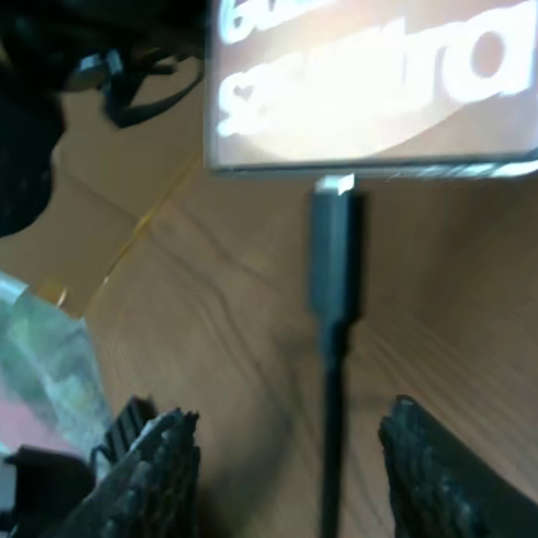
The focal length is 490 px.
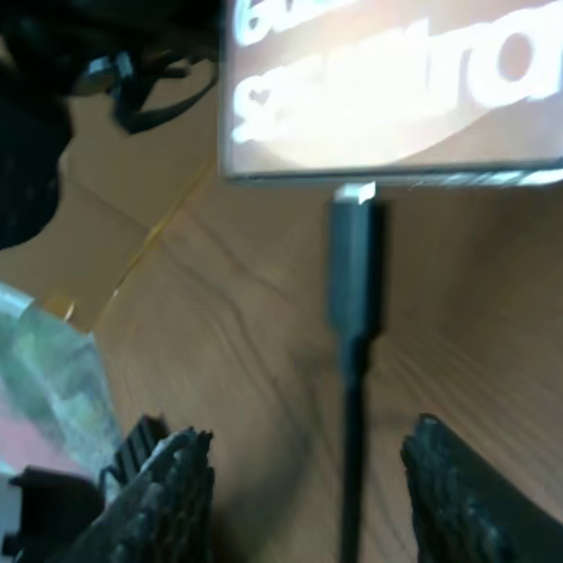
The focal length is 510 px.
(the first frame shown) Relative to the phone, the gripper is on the left.
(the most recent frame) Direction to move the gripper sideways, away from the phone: left.
